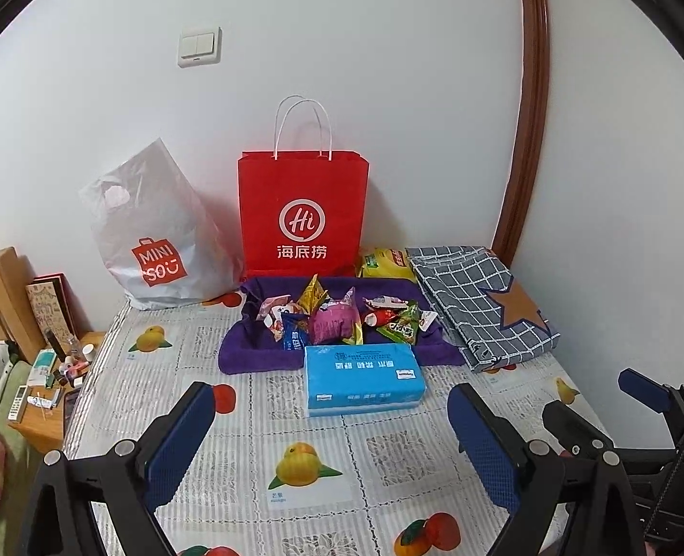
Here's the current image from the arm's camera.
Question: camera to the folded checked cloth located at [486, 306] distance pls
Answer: ~588 mm

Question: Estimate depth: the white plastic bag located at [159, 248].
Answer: ~448 mm

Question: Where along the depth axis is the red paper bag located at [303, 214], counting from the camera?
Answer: ~530 mm

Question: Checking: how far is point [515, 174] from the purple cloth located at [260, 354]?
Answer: ~772 mm

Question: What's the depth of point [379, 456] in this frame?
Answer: ~318 mm

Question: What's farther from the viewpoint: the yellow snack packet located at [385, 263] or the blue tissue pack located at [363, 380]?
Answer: the yellow snack packet

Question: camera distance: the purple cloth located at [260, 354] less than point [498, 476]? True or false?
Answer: false

